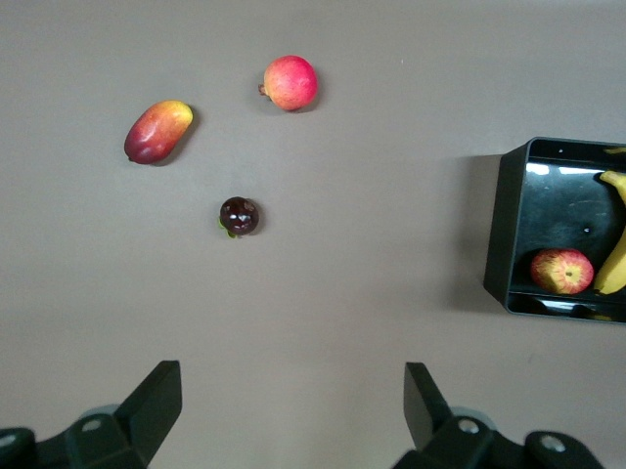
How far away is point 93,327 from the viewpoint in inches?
26.06

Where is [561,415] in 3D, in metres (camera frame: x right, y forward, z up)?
(0.416, 0.635, -0.300)

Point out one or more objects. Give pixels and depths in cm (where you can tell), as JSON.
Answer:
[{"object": "banana", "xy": [614, 256]}, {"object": "apple", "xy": [561, 272], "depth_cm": 54.3}, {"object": "box", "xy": [501, 234], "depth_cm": 56.3}]

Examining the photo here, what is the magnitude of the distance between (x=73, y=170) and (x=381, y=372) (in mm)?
624

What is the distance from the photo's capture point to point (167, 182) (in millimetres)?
628

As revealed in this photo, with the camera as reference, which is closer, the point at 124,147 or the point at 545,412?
the point at 124,147

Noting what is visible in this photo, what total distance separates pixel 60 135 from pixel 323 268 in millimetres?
493

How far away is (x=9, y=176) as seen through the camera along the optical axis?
64.0cm

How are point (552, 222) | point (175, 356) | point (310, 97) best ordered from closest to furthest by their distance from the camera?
1. point (310, 97)
2. point (552, 222)
3. point (175, 356)

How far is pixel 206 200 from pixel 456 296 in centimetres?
44.2

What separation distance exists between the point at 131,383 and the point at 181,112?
0.476 meters

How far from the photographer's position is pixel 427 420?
11.8 centimetres

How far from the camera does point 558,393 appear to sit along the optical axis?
63.2cm

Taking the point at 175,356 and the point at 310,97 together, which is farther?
the point at 175,356

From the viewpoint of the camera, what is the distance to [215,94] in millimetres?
609

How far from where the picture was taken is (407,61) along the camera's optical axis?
0.589 m

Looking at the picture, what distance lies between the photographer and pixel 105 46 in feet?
2.001

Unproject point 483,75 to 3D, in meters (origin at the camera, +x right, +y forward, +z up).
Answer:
(0.261, 0.586, 0.254)
